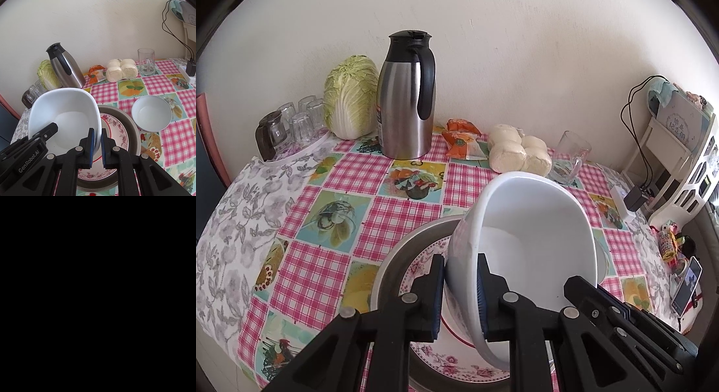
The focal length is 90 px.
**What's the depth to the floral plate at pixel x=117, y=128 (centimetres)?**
22.1

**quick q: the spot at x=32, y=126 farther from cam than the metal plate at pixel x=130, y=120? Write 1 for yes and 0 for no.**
0

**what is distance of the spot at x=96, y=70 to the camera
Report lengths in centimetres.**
48.2

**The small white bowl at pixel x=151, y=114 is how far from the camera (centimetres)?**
22.9

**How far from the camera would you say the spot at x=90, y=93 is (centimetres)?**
42.1

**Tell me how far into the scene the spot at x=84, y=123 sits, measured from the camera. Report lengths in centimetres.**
15.9

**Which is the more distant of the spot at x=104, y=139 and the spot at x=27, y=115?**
spot at x=27, y=115

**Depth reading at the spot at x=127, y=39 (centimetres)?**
45.1

